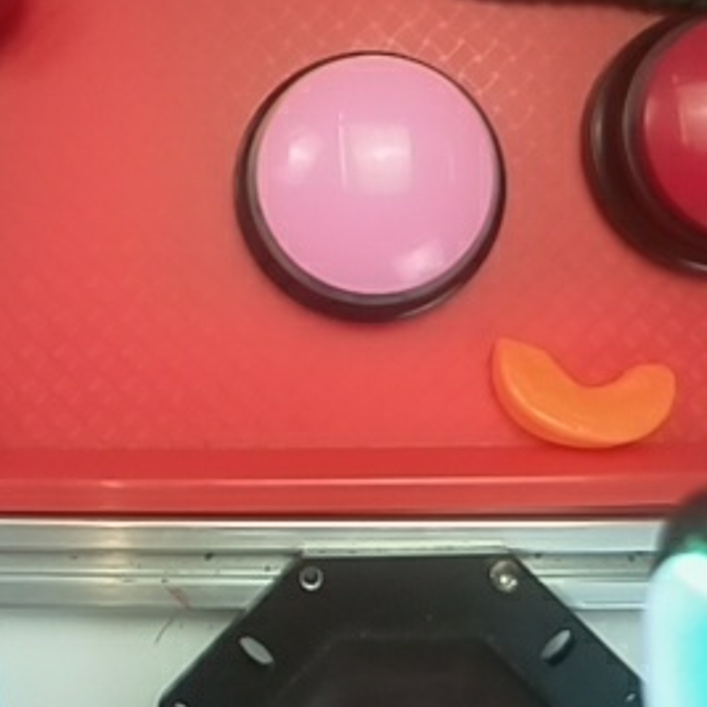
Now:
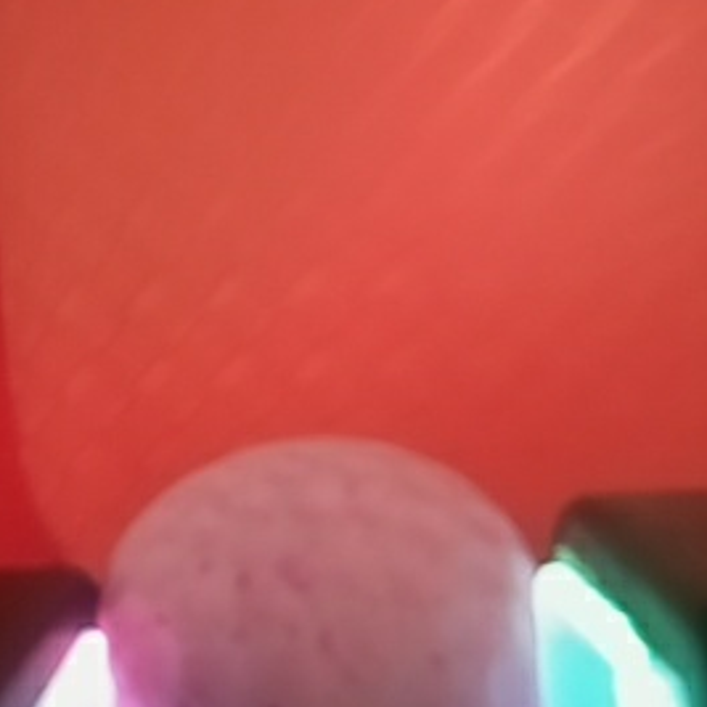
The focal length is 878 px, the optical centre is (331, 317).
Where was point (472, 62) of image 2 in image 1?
[30, 196]
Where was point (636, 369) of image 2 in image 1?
[88, 325]
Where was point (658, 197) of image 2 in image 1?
[100, 255]
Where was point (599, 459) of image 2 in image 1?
[72, 362]
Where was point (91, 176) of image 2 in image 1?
out of view
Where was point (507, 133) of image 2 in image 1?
[42, 226]
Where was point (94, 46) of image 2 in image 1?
out of view
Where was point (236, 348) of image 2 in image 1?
out of view
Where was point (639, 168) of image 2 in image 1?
[93, 243]
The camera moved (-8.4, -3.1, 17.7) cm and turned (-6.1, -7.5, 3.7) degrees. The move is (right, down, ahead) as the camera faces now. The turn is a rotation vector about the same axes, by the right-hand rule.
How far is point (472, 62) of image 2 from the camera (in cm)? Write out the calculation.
Match in image 1: (30, 196)
Lens distortion: small
Without the rotation = (30, 196) rotated by (6.1, 7.5, -3.7) degrees = (139, 121)
Shift in x = 139 - 472 = -333 px
Pixels from centre = 139 - 331 = -192 px
Depth = (focal length × move right - pixels from centre × move ahead) / shift = (878 × (-8.4) - (-192) × 17.7) / (-333) = (-7375.2 - (-3398.4)) / (-333) = -3976.8 / (-333) = 11.9 cm
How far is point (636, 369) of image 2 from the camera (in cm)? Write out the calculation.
Match in image 1: (88, 325)
Lens distortion: small
Without the rotation = (88, 325) rotated by (6.1, 7.5, -3.7) degrees = (205, 244)
Shift in x = 205 - 636 = -431 px
Pixels from centre = 205 - 331 = -126 px
Depth = (focal length × move right - pixels from centre × move ahead) / shift = (878 × (-8.4) - (-126) × 17.7) / (-431) = (-7375.2 - (-2230.2)) / (-431) = -5145 / (-431) = 11.9 cm
